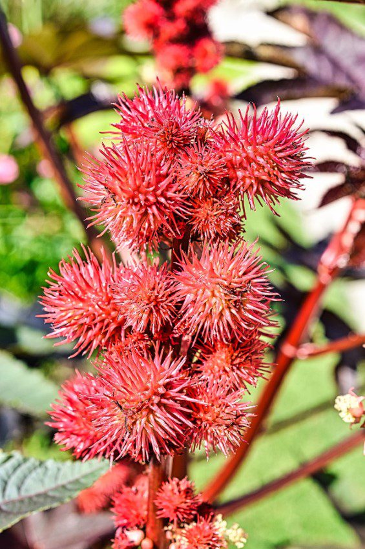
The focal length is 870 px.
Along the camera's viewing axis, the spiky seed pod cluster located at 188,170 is 10 inches out.
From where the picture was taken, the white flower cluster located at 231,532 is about 11 inches away.
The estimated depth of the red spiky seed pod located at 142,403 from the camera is 10 inches.
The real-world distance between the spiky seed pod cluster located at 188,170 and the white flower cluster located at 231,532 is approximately 5 inches.
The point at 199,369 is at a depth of 11 inches.
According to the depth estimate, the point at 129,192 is 10 inches from the camera.
